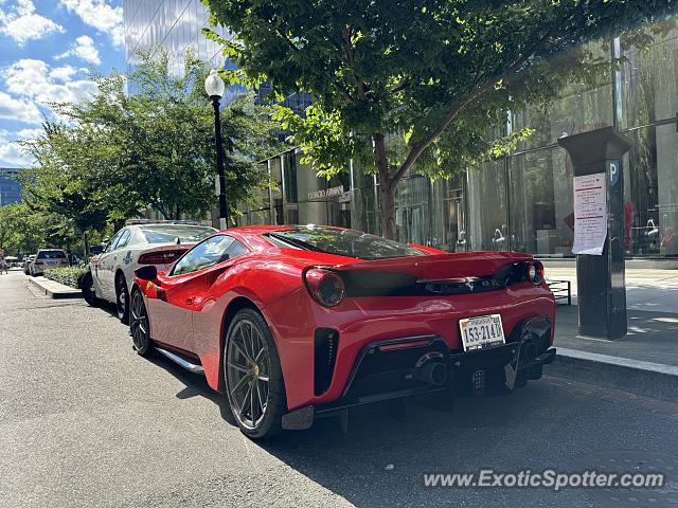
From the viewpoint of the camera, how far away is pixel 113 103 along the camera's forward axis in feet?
48.4

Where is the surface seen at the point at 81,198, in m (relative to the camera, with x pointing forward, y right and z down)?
(19.19, -9.32, -2.01)

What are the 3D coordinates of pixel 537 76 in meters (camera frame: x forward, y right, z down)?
(7.49, 2.80, -2.50)

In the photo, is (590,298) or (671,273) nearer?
(590,298)

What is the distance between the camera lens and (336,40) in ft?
23.9

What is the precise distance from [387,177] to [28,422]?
6238 millimetres

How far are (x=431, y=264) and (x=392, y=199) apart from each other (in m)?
5.67

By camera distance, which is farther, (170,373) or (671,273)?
(671,273)

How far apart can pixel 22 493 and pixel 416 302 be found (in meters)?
2.36

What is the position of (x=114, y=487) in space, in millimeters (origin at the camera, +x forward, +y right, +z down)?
(2855, -1205, 1256)

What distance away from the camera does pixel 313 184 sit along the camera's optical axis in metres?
30.9

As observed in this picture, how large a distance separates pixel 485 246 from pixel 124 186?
475 inches

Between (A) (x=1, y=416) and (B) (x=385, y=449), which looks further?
(A) (x=1, y=416)

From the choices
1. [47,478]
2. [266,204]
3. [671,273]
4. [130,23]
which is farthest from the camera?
[130,23]

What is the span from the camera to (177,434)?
3.60 m

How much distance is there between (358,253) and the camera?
383cm

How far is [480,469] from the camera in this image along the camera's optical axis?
289 centimetres

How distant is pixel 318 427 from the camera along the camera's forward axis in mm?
3641

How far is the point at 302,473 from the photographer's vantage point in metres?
2.95

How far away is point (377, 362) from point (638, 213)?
13.8 metres

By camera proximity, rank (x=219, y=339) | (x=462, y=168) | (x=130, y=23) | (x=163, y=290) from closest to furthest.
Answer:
(x=219, y=339) → (x=163, y=290) → (x=462, y=168) → (x=130, y=23)

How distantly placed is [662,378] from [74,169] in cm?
1455

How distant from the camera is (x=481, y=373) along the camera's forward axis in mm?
3289
